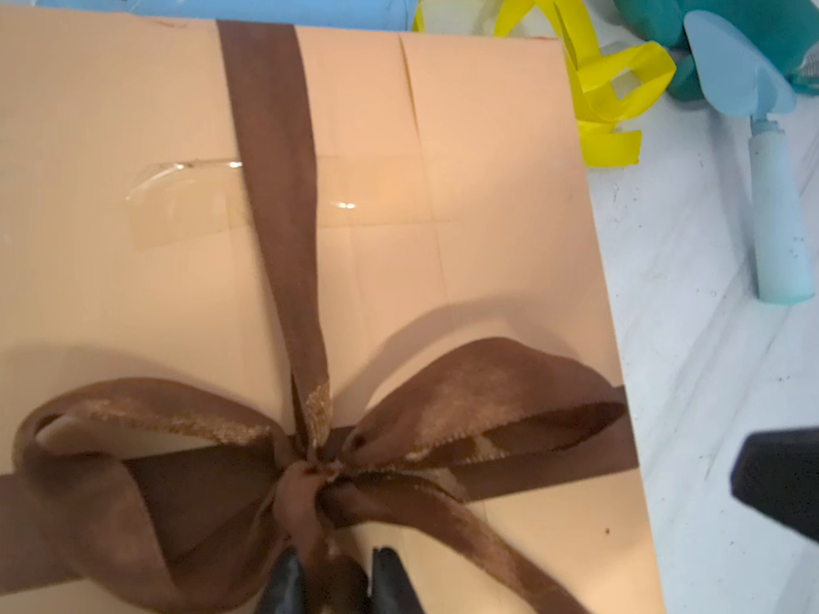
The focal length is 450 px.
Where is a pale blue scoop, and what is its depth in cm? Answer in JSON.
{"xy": [774, 203], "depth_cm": 28.2}
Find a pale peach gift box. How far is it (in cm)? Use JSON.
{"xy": [104, 203], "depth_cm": 10.0}
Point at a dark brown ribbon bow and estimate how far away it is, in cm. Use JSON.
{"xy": [312, 480], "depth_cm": 9.3}
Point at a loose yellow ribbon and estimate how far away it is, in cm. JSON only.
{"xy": [608, 72], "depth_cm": 28.5}
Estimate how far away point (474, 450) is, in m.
0.107
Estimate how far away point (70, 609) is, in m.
0.087
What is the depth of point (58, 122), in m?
0.101
